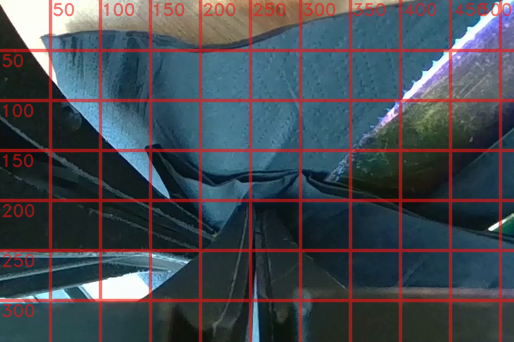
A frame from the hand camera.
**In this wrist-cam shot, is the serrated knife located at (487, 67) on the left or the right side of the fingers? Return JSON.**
{"estimate": "right"}

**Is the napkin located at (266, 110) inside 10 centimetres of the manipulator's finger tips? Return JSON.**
{"estimate": true}

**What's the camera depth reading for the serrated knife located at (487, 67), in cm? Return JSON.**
{"estimate_cm": 8.5}

